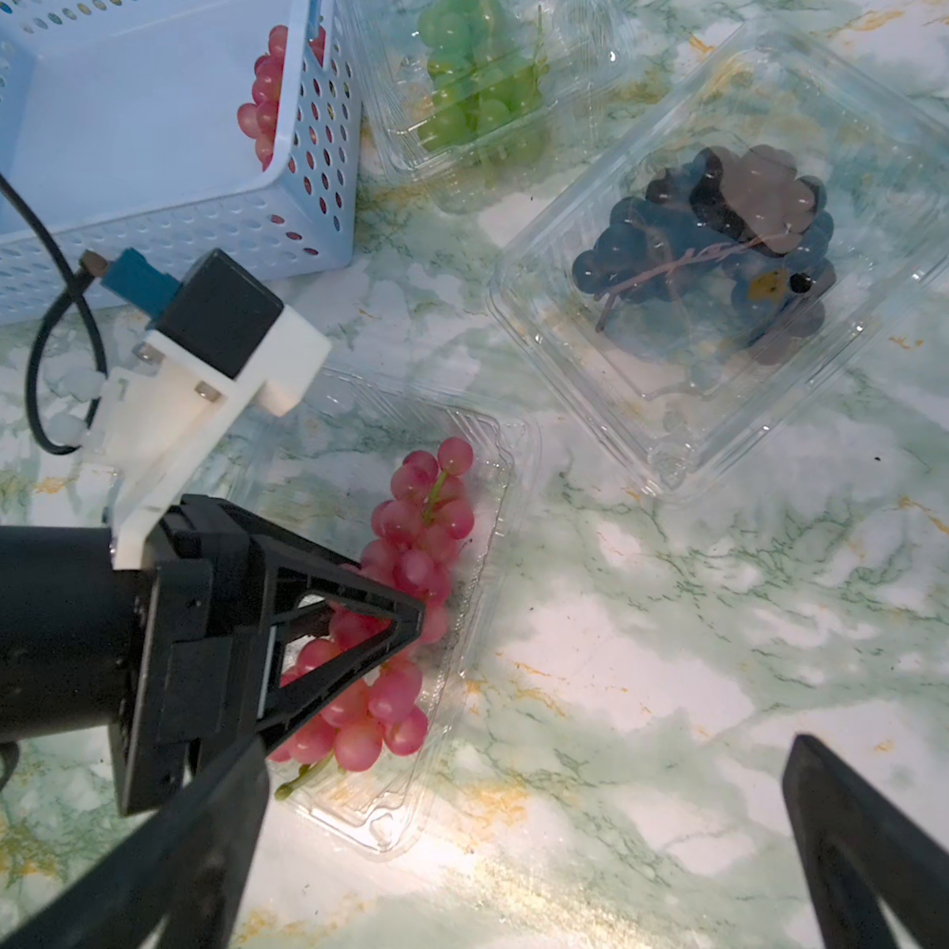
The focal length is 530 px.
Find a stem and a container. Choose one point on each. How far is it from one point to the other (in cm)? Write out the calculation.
Stem: at (310, 769), depth ≈ 26.0 cm
Container: at (695, 347), depth ≈ 27.0 cm
Gap across the image ≈ 27.5 cm
Depth gap = 27.0 − 26.0 = 1.0 cm
Straight-line distance = √(gap across the image² + depth gap²) = √(27.5² + 1.0²) = 27.5 cm
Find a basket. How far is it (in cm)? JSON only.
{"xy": [99, 93], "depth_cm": 41.8}
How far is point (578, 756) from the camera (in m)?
0.239
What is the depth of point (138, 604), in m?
0.156
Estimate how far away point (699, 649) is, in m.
0.239
